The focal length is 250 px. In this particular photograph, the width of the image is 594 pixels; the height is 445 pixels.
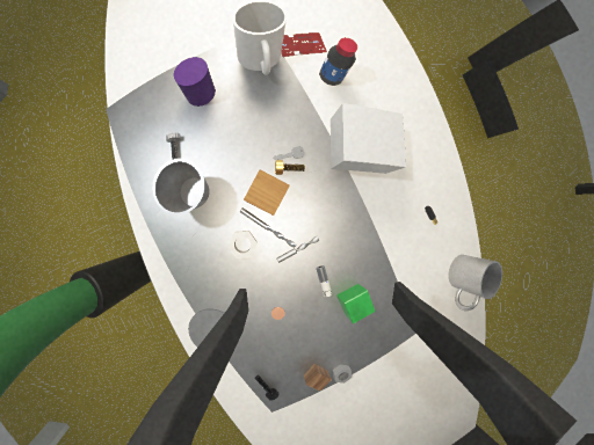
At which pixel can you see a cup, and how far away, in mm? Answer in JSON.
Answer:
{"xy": [180, 187], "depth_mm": 347}

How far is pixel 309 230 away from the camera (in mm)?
386

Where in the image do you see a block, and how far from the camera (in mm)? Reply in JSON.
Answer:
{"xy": [266, 192], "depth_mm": 328}

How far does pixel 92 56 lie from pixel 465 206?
73.58 inches

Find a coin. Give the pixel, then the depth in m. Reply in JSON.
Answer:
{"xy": [277, 313], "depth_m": 0.382}

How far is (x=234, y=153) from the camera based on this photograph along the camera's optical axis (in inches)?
14.38

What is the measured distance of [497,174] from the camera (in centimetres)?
124.4

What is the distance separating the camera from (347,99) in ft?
1.275

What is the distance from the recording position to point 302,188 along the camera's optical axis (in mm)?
382

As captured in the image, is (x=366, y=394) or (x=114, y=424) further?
(x=114, y=424)

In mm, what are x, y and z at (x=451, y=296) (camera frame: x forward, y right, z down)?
(437, 329, 156)

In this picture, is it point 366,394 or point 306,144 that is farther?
point 366,394

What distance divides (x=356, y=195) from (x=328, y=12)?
0.393 metres

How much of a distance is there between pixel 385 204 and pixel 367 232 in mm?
59

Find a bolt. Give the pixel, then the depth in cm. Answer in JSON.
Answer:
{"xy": [287, 167], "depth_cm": 36.2}

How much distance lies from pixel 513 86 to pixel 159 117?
2.477 meters

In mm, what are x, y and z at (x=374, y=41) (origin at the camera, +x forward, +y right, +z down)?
(393, 158, -372)

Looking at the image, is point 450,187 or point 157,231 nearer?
point 157,231

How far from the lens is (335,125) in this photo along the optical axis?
0.354 meters

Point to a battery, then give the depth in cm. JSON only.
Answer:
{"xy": [324, 281], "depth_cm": 37.8}

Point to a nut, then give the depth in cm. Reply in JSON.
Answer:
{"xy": [238, 253], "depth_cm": 35.2}

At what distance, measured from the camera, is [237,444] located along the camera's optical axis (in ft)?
3.466

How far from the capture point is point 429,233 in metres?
0.421
